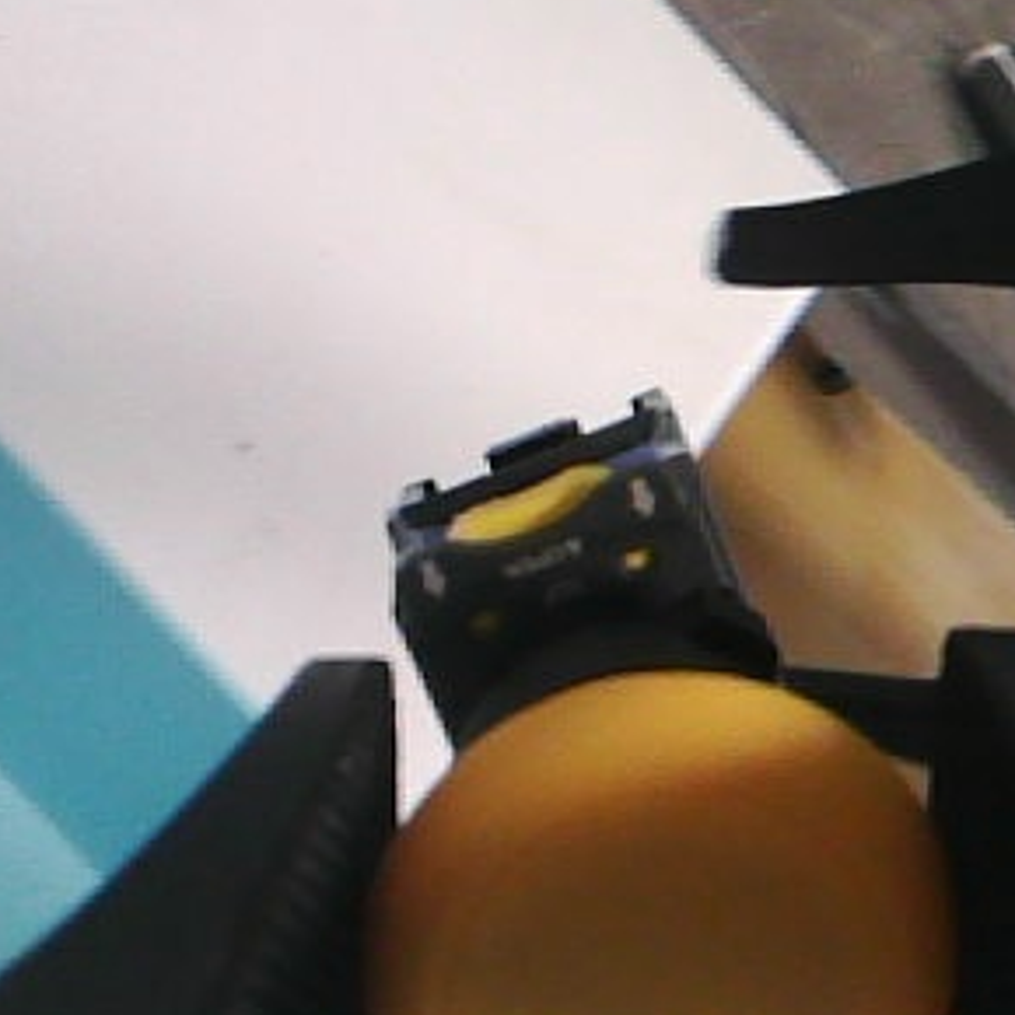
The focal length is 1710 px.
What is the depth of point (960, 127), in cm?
118.9
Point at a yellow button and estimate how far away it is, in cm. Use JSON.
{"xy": [526, 512], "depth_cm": 13.3}
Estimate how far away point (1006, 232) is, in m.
0.21
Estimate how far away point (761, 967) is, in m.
0.10
